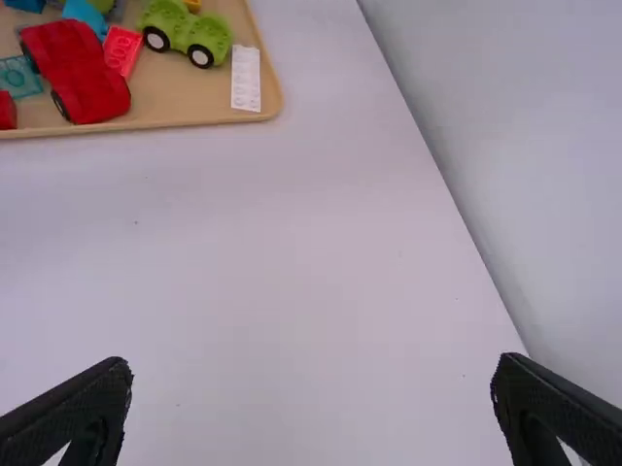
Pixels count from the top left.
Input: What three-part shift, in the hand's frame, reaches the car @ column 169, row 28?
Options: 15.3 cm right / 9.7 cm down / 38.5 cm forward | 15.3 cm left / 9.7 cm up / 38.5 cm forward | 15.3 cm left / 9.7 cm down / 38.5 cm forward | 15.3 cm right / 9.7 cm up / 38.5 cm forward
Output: 15.3 cm left / 9.7 cm up / 38.5 cm forward
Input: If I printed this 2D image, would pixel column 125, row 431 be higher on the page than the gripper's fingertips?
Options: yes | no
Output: no
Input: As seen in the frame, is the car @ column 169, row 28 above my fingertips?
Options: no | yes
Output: yes
